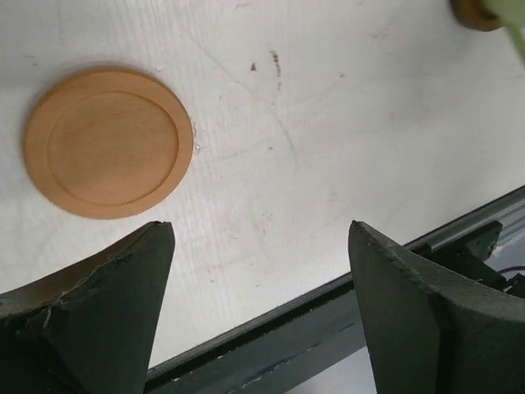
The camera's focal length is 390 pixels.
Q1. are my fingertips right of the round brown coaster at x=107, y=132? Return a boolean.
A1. true

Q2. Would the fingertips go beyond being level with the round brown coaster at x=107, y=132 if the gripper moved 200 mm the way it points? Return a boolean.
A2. true

